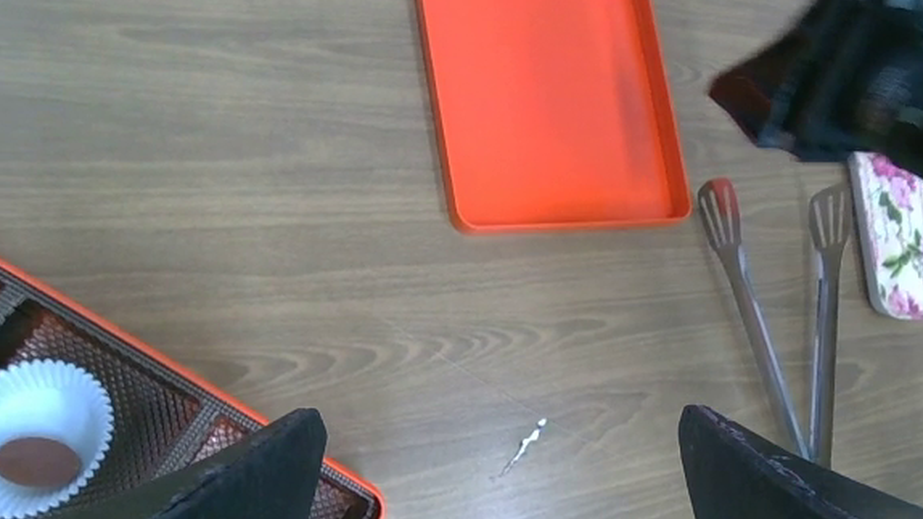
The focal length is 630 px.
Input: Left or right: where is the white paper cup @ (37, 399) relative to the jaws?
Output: Left.
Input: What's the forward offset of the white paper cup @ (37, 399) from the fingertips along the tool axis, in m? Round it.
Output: 0.10m.
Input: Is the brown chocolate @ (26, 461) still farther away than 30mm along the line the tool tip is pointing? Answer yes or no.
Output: Yes.
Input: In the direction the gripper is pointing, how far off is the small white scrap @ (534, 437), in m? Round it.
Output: 0.15m.
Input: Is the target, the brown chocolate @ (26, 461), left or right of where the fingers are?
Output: Left.
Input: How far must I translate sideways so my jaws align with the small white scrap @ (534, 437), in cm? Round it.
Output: 2cm right.
